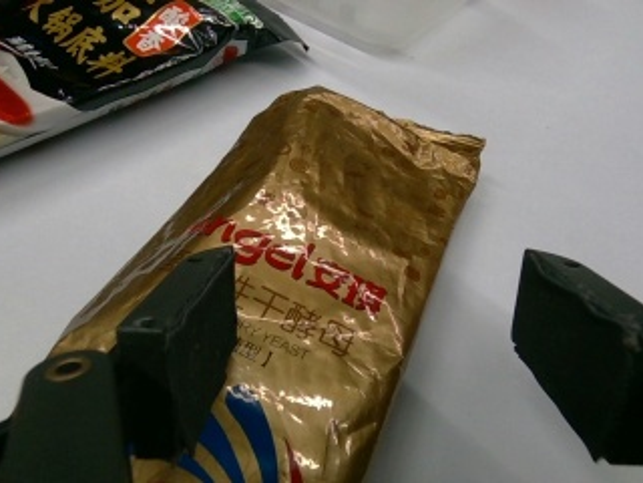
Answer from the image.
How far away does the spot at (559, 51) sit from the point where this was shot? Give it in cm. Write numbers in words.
Twenty-six centimetres
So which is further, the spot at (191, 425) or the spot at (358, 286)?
The spot at (358, 286)
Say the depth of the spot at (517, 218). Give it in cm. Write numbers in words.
Seventeen centimetres
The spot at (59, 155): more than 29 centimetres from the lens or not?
No
